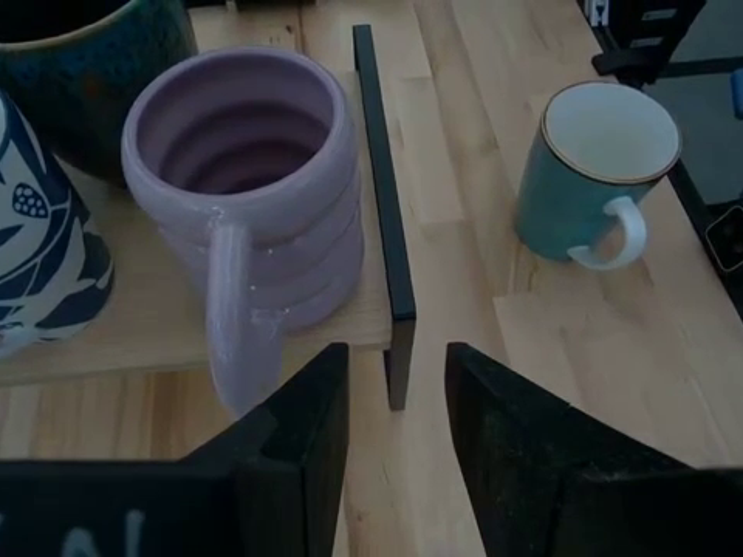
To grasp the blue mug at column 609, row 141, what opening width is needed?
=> approximately 8.5 cm
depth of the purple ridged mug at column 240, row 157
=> approximately 23.2 cm
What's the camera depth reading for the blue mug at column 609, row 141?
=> approximately 34.8 cm
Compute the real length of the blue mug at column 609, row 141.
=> approximately 13.5 cm
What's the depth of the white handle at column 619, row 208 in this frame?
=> approximately 34.2 cm
